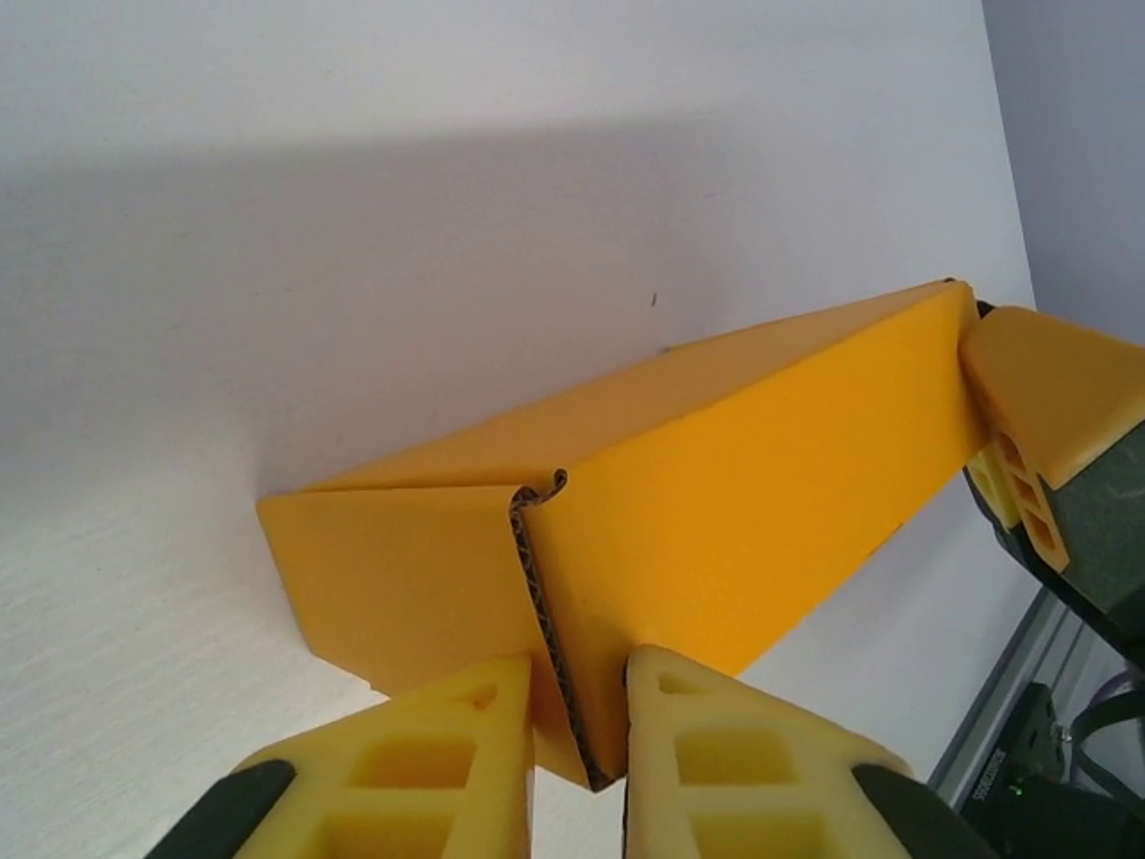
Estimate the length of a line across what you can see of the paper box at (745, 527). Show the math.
Physical size: about 16.2 cm
Edges: (353, 672), (982, 441)
Size in the image = sqrt((982 - 353)^2 + (672 - 441)^2) = 670 px
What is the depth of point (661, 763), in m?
0.064
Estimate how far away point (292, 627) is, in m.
0.163
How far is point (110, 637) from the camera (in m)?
0.140
